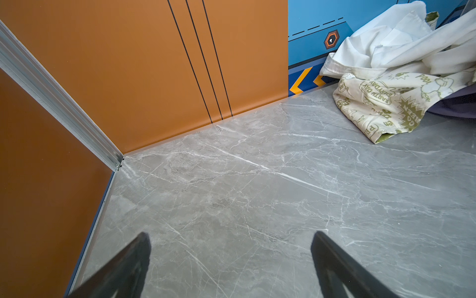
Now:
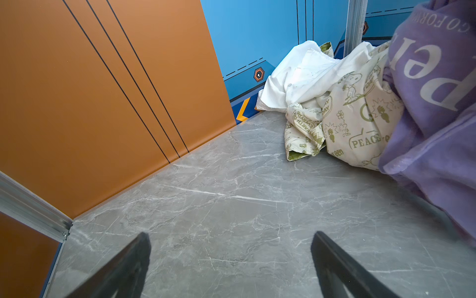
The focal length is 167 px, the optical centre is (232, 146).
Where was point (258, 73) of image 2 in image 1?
[331, 37]
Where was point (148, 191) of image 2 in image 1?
[190, 145]
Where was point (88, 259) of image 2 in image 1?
[136, 193]
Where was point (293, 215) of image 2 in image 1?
[347, 211]
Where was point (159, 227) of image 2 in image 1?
[199, 183]
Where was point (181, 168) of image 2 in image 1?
[224, 131]
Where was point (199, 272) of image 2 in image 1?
[236, 236]
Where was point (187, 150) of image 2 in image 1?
[231, 113]
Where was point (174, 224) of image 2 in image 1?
[214, 183]
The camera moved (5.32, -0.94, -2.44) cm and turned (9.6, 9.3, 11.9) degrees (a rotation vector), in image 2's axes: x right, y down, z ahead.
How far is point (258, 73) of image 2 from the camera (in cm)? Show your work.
Same point in image 1: (331, 37)
Lens distortion: small, but non-square pixels can throw off triangulation
Estimated depth ≈ 58.9 cm
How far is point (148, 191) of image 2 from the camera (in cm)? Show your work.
Same point in image 1: (190, 145)
Lens distortion: small
Without the rotation = (190, 145) rotated by (-9.6, -9.3, -11.9) degrees = (163, 186)
Disparity in x = 163 − 148 = 15 px
Pixels from centre = 163 − 232 = -69 px
Depth = (focal length × move right − pixels from centre × move ahead) / disparity = (167 × 5.32 − (-69) × (-2.44)) / 15 = (888.44 − 168.36) / 15 = 720.08 / 15 = 48.0 cm
